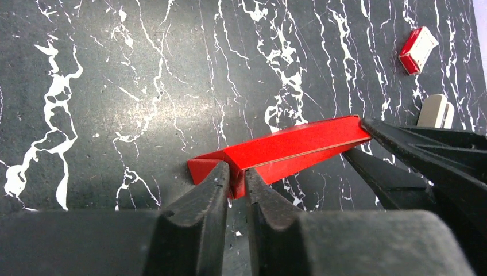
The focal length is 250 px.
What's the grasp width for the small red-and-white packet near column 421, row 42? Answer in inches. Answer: The small red-and-white packet near column 421, row 42 is approximately 1.6 inches in width.
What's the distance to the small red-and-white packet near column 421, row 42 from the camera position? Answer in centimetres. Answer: The camera is separated from the small red-and-white packet near column 421, row 42 by 37.5 centimetres.
